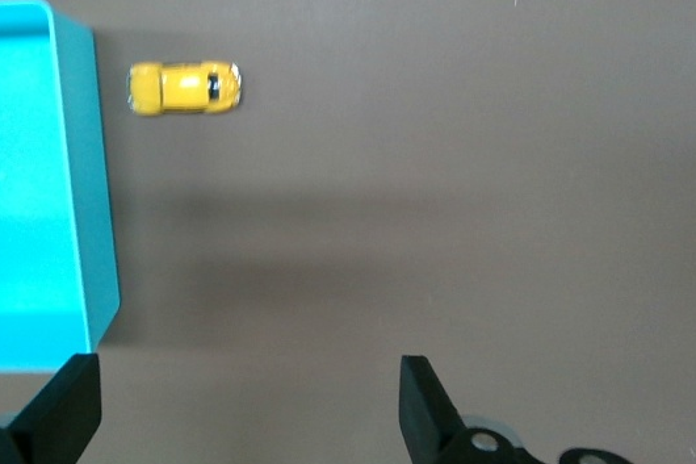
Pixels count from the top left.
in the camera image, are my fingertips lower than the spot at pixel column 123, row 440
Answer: No.
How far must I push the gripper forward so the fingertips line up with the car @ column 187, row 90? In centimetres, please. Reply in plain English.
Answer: The forward distance from the fingertips along the tool axis to the car @ column 187, row 90 is 32.9 cm.
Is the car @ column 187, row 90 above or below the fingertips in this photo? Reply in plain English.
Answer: In the photo, the car @ column 187, row 90 is above the fingertips.
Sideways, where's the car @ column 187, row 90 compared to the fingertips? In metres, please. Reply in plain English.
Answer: Taken left-right from the claw, the car @ column 187, row 90 is located 0.083 m left.
